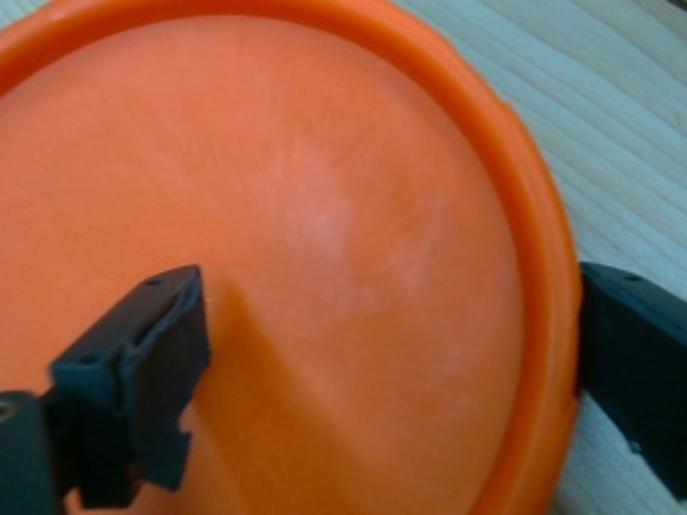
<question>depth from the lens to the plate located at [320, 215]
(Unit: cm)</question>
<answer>9.7 cm</answer>
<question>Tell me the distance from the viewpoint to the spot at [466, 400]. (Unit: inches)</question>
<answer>3.3 in</answer>
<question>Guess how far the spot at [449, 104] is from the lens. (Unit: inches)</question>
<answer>3.8 in</answer>
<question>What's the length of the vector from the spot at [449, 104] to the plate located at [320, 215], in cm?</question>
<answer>3.5 cm</answer>
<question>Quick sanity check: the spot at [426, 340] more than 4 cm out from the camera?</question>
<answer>yes</answer>
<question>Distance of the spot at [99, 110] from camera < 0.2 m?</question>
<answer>yes</answer>
